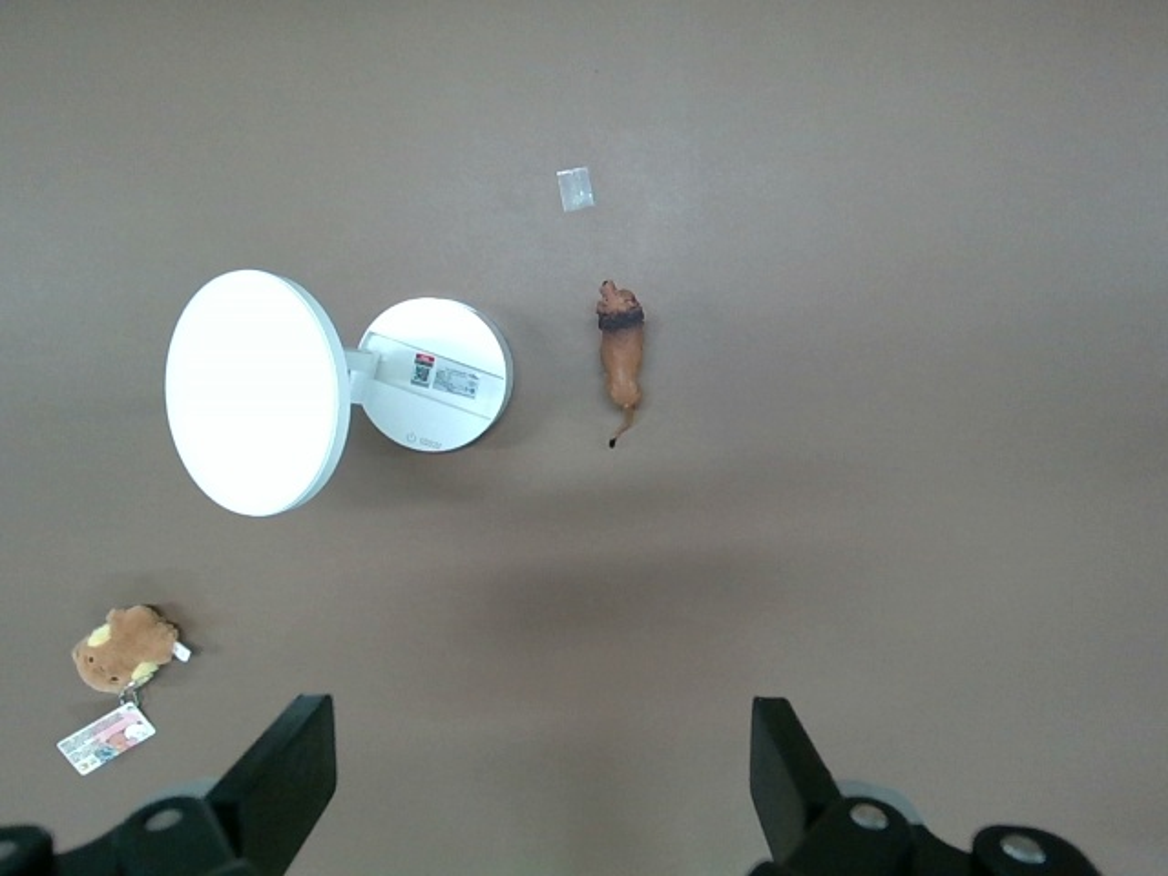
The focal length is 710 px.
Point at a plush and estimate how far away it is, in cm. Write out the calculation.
Pixel: (123, 652)
Edges: (101, 626), (150, 675)
Span in the image = √((150 - 101)² + (675 - 626)²) = 69 px
True span ≈ 5.7 cm
Depth = focal length · true span / span in the image = 710 · 5.7 / 69 = 58.7 cm
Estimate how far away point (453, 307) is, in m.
0.53
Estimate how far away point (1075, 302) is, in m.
0.55
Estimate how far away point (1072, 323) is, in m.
0.55
